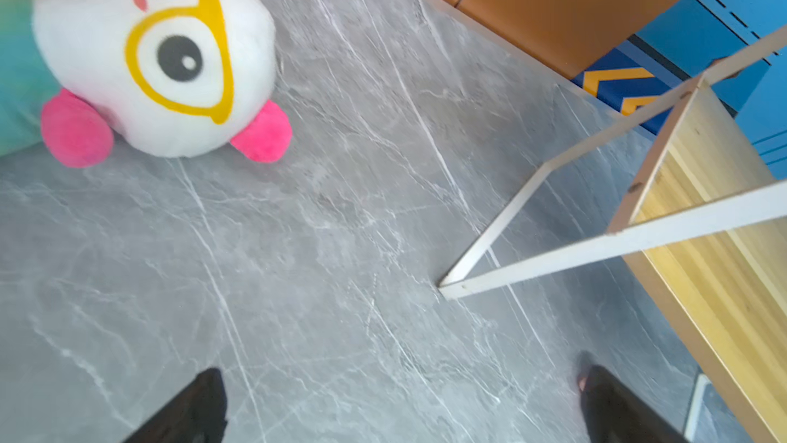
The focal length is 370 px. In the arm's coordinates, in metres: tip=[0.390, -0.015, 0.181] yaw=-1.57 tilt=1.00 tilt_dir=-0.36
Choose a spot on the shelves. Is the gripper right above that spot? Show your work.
Shelves: pixel (757, 310)
Where the gripper would land: (281, 373)
Gap right in the image ≈ 0.221 m
Gap up in the image ≈ 0.029 m
Image right, in the arm's axes = (cos(yaw), sin(yaw)) = (cos(-1.57), sin(-1.57)) = (0.001, -1.000)
Image up, in the arm's axes = (-sin(yaw), cos(yaw)) = (1.000, 0.001)
Move = gap right · image right + gap up · image up = 0.221 · (0.001, -1.000) + 0.029 · (1.000, 0.001) = (0.029, -0.221) m
New position = tip + move = (0.390, -0.015) + (0.029, -0.221) = (0.419, -0.236) m
Length of the move = √(0.029² + (-0.221)²) = 0.223 m
Lined up (within 0.02 m)? 0.223 ≥ 0.02, so no
